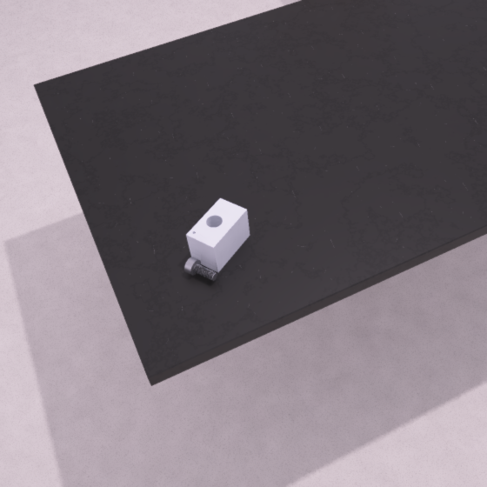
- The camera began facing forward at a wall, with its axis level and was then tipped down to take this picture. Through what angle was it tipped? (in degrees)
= 49
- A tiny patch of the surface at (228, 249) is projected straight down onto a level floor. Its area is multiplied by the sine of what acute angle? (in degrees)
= 0
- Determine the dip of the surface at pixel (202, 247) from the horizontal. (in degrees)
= 89
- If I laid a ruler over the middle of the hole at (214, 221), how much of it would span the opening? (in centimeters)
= 3.0
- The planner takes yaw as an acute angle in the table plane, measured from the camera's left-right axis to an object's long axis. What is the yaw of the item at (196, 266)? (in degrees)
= 34
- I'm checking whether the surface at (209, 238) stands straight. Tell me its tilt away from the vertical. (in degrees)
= 90
